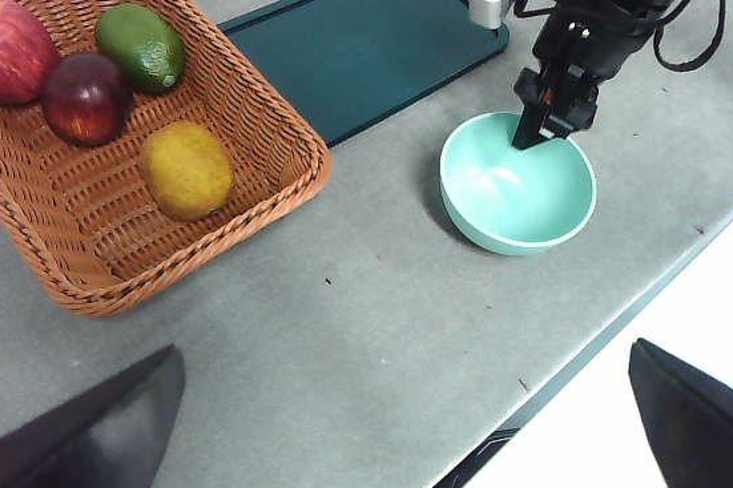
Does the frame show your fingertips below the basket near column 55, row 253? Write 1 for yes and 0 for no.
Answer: 1
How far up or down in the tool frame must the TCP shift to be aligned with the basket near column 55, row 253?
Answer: 0.082m down
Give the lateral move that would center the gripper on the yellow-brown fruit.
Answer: 0.152m left
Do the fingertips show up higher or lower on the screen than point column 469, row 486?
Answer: higher
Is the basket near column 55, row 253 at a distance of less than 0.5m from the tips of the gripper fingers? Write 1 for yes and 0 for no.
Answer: 1
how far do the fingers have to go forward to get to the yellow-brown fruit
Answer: ~0.291m
